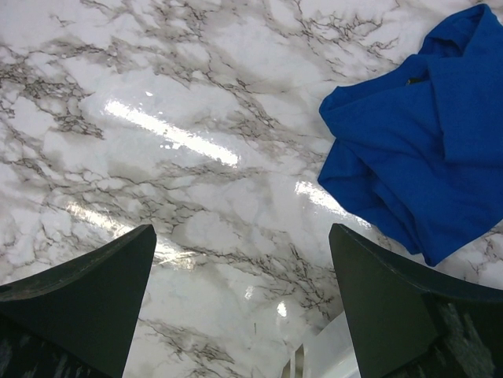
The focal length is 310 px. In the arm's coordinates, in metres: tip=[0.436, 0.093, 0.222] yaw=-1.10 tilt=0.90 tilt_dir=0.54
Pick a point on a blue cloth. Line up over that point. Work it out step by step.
Blue cloth: at (413, 165)
Spot straight below the gripper: (264, 212)
Error right in the picture ≈ 0.147 m
Error up in the picture ≈ 0.045 m
Picture right, in the arm's axes = (cos(yaw), sin(yaw)) = (cos(-1.10), sin(-1.10)) = (0.454, -0.891)
Picture up, in the arm's axes = (-sin(yaw), cos(yaw)) = (0.891, 0.454)
Move = error right × picture right + error up × picture up = 0.147 × (0.454, -0.891) + 0.045 × (0.891, 0.454) = (0.107, -0.111) m
New position = tip + move = (0.436, 0.093) + (0.107, -0.111) = (0.543, -0.018) m
Distance to move = √(0.107² + (-0.111)²) = 0.154 m
Lined up before moving (within 0.02 m)? 0.154 ≥ 0.02, so no
